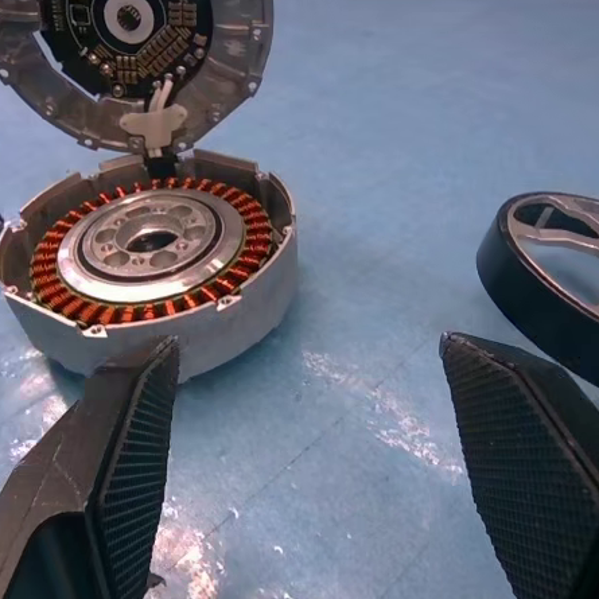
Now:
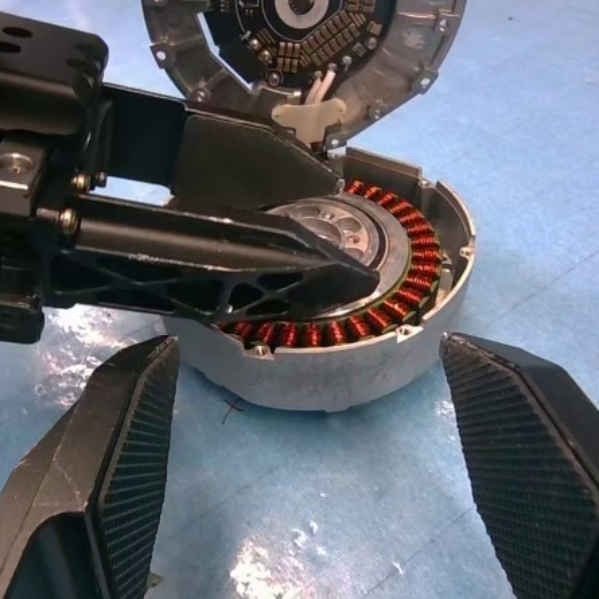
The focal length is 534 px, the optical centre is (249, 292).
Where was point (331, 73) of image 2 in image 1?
[169, 82]
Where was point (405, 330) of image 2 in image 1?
[226, 300]
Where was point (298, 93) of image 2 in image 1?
[141, 102]
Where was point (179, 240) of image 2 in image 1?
moved
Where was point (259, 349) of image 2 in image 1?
[94, 328]
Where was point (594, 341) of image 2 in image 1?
[417, 302]
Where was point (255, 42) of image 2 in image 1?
[93, 57]
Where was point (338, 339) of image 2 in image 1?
[169, 314]
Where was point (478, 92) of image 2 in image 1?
[337, 97]
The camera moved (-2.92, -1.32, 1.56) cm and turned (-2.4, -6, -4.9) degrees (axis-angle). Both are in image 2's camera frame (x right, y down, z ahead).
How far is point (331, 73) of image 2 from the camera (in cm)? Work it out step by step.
Match in image 1: (169, 82)
Lens distortion: small
Without the rotation = (169, 82) rotated by (2.4, 6, 4.9) degrees = (244, 54)
Disparity in x = 244 - 331 = -87 px
Pixels from centre = 244 - 249 = -5 px
Depth = (focal length * move right - pixels from centre * move ahead) / disparity = (534 * (-2.92) - (-5) * 1.56) / (-87) = (-1559.28 - (-7.8)) / (-87) = -1551.48 / (-87) = 17.8 cm
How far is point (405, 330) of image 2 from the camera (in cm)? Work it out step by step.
Match in image 1: (226, 300)
Lens distortion: small
Without the rotation = (226, 300) rotated by (2.4, 6, 4.9) degrees = (282, 278)
Disparity in x = 282 - 405 = -123 px
Pixels from centre = 282 - 249 = 33 px
Depth = (focal length * move right - pixels from centre * move ahead) / disparity = (534 * (-2.92) - 33 * 1.56) / (-123) = (-1559.28 - 51.48) / (-123) = -1610.76 / (-123) = 13.1 cm
